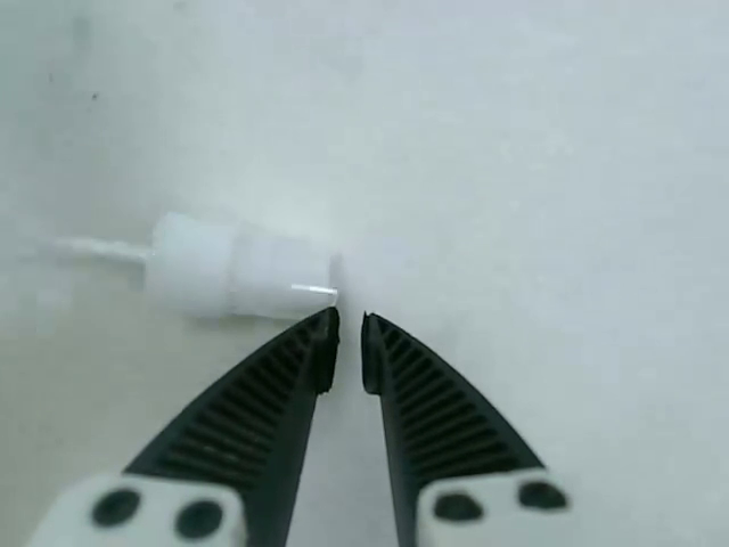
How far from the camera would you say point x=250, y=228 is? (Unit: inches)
5.6 inches
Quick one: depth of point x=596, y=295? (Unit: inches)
5.9 inches
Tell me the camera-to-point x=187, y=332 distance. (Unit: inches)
6.1 inches
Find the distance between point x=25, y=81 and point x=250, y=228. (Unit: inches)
2.6 inches
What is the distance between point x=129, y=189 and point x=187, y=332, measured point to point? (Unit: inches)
1.7 inches
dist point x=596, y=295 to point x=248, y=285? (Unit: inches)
4.0 inches
